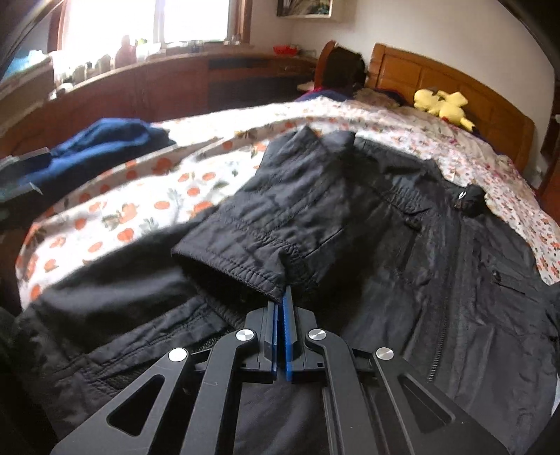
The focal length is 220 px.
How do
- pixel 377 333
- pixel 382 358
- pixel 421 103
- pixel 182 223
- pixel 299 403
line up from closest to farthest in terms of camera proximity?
pixel 382 358, pixel 299 403, pixel 377 333, pixel 182 223, pixel 421 103

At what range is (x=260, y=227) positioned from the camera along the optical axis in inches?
6.34

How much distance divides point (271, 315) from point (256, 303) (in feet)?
0.158

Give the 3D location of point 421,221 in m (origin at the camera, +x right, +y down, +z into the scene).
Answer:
(0.191, -0.010, 0.247)

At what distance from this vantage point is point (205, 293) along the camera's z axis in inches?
5.85

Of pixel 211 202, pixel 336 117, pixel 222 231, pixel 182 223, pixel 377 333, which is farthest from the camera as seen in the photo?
pixel 336 117

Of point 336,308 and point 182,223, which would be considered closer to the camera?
point 336,308

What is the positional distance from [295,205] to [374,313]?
0.358 feet

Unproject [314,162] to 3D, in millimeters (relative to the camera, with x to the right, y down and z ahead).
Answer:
(36, -70, 222)

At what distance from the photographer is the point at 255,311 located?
0.098 m

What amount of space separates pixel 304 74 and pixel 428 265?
1832 mm

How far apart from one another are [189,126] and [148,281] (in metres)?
0.484

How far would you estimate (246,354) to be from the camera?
0.229 feet

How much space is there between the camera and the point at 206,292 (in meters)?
0.149

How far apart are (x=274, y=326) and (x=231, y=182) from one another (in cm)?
23.2

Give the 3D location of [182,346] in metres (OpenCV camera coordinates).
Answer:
(-0.064, 0.077, 0.115)

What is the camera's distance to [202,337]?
12.4 cm

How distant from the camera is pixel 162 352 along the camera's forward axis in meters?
0.107

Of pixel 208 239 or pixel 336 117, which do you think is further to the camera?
pixel 336 117

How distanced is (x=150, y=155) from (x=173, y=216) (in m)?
0.162

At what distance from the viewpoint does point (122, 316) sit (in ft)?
0.371

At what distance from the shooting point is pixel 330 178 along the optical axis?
0.210m

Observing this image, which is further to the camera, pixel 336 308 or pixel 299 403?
pixel 336 308
